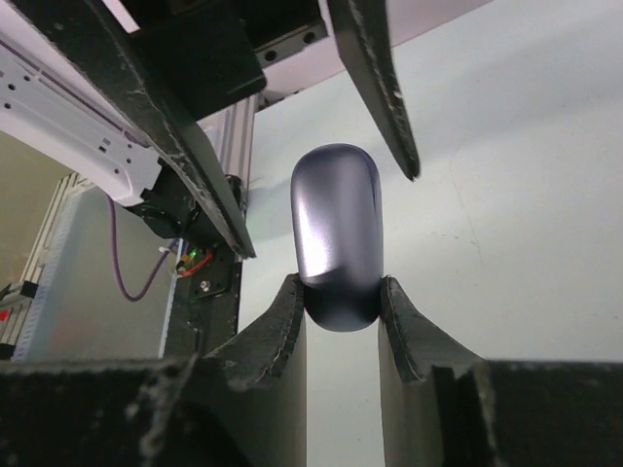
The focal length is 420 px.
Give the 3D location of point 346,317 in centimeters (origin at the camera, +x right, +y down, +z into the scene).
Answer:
(1.1, 2.6, 13.1)

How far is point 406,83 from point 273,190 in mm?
247

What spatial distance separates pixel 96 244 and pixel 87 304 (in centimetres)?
12.9

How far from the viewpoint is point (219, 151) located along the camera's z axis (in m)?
0.751

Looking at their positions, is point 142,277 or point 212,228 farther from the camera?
point 142,277

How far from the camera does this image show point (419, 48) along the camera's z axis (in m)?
0.609

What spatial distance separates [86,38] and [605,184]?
42.8 centimetres

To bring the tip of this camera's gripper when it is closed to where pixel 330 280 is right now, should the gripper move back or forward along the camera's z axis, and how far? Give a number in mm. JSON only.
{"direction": "back", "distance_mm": 20}

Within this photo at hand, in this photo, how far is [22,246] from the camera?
114.2 cm

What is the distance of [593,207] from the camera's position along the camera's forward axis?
0.373 meters

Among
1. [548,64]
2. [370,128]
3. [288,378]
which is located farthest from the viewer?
[370,128]

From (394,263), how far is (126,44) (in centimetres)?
36.9

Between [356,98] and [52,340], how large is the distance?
656 mm

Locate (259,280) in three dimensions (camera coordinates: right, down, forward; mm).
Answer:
(-67, 62, 559)

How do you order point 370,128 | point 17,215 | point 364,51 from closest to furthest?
point 364,51 < point 370,128 < point 17,215

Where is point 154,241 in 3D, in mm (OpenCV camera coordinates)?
(-264, 14, 732)

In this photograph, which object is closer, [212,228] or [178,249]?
[212,228]

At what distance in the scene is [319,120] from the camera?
25.59 inches

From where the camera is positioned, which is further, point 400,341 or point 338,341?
point 338,341

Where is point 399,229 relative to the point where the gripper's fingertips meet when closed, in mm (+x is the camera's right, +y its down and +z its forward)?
(90, -23, 331)

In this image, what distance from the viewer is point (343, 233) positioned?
0.129 metres

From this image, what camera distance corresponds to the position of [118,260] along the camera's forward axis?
2.510 feet

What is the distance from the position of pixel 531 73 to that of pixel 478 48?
95 millimetres

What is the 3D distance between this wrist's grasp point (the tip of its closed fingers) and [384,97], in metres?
0.069

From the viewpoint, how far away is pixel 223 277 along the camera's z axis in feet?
1.916

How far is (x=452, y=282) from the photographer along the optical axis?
416mm

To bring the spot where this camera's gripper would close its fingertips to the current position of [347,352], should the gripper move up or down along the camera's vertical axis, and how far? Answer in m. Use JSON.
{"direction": "down", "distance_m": 0.109}
